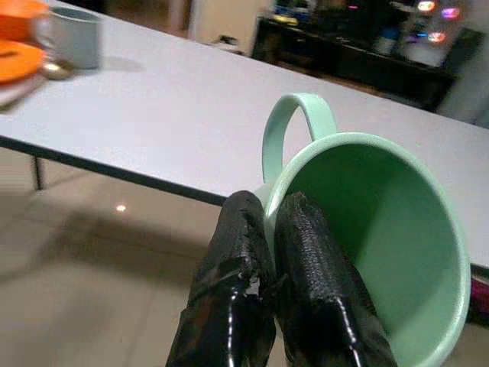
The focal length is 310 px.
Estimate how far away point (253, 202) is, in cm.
8.5
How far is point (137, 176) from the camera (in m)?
0.32
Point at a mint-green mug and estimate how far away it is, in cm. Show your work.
Location: (391, 215)
Opposite edges: (264, 135), (465, 313)
Apparent span = √((465 - 264)² + (313 - 135)²) = 268 px
Physical span ≈ 9.8 cm
Depth = focal length × physical span / apparent span = 310 × 9.8 / 268 = 11.3 cm
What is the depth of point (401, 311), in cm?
10.8
